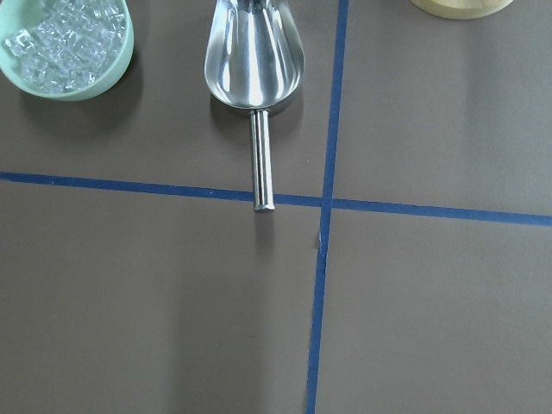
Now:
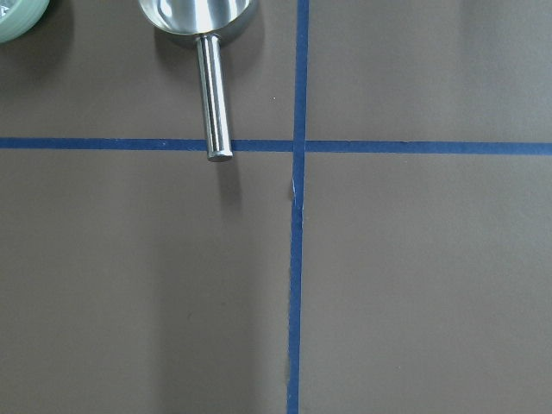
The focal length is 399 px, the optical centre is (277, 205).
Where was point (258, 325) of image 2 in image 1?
[281, 358]
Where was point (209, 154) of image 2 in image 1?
[255, 207]
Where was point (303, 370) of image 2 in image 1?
[319, 402]
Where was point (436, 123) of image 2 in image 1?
[444, 192]
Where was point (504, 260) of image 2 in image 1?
[500, 314]
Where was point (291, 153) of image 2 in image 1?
[319, 208]
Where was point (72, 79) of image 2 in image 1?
[137, 133]
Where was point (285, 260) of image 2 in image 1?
[309, 301]
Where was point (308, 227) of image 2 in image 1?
[330, 273]
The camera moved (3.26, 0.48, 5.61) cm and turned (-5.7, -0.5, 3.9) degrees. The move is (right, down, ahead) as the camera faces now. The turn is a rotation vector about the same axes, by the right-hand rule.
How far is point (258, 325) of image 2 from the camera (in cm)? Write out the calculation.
Same point in image 1: (281, 358)
Lens distortion: small
With the camera's turn undone = (281, 358) rotated by (5.7, 0.5, -3.9) degrees = (293, 313)
Disparity in x = 293 - 258 = 35 px
Pixels from centre = 293 - 277 = 16 px
Depth = (focal length * move right - pixels from centre * move ahead) / disparity = (399 * 3.26 - 16 * 5.61) / 35 = (1300.74 - 89.76) / 35 = 1210.98 / 35 = 34.6 cm
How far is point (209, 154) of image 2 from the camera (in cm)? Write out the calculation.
Same point in image 1: (255, 207)
Lens distortion: small
With the camera's turn undone = (255, 207) rotated by (5.7, 0.5, -3.9) degrees = (257, 169)
Disparity in x = 257 - 209 = 48 px
Pixels from centre = 257 - 277 = -20 px
Depth = (focal length * move right - pixels from centre * move ahead) / disparity = (399 * 3.26 - (-20) * 5.61) / 48 = (1300.74 - (-112.2)) / 48 = 1412.94 / 48 = 29.4 cm
